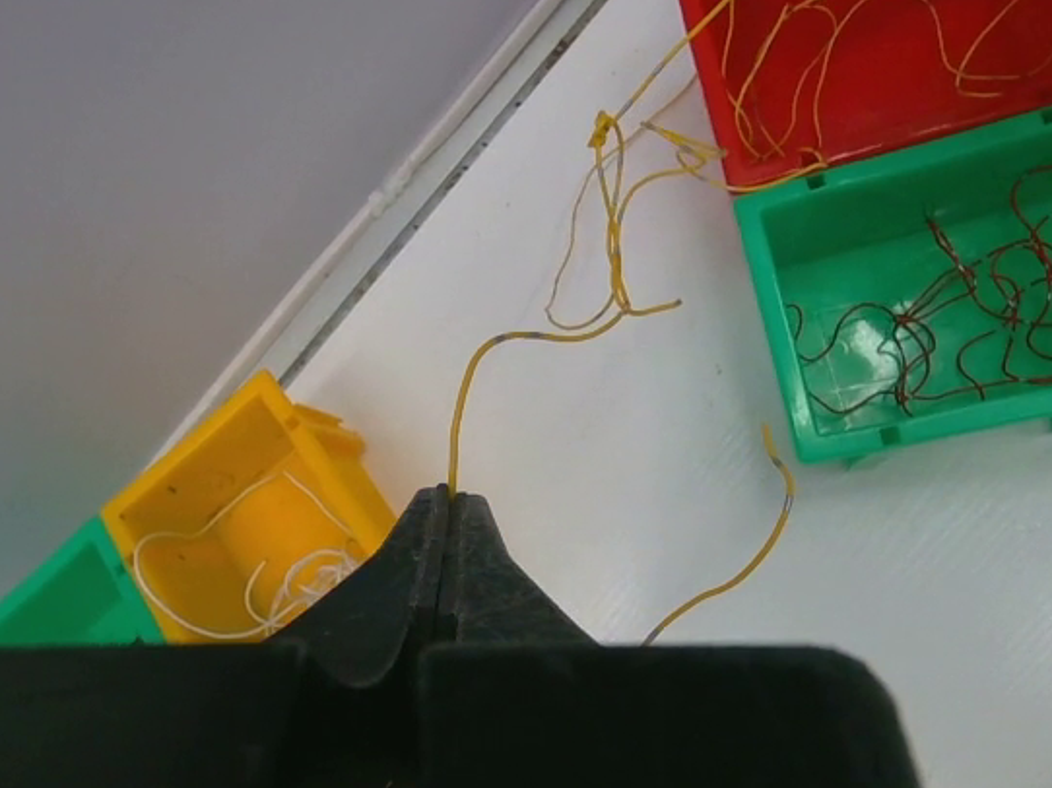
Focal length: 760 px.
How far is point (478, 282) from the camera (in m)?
0.445
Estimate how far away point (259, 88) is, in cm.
37.1
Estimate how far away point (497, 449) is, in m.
0.423
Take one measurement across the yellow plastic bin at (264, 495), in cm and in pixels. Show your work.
Physical size ≈ 13.0 cm
Edge pixels: (150, 605), (350, 432)
Size in pixels = √((350 - 150)² + (605 - 432)²) = 264 px
